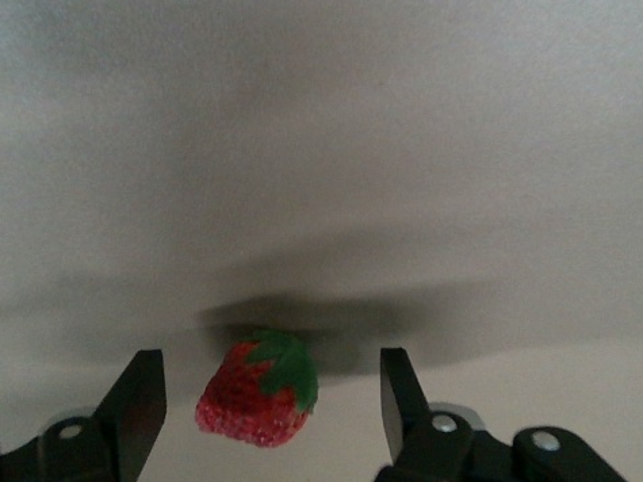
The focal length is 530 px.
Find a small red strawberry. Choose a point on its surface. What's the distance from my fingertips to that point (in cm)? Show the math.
Where the fingertips would meet: at (272, 370), depth: about 16.4 cm
Small red strawberry: at (259, 397), depth: about 14.5 cm
Forward = object depth - fingertip depth = 14.5 - 16.4 = -1.9 cm
Right of the fingertips: about -0.2 cm
Down from the fingertips: about 0.1 cm
Straight-line distance = sqrt(forward^2 + right^2 + down^2) = sqrt((-1.9)^2 + (-0.2)^2 + 0.1^2) = 1.9 cm
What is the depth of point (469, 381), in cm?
16.9
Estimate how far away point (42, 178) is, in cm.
14.5
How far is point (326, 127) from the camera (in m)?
0.14
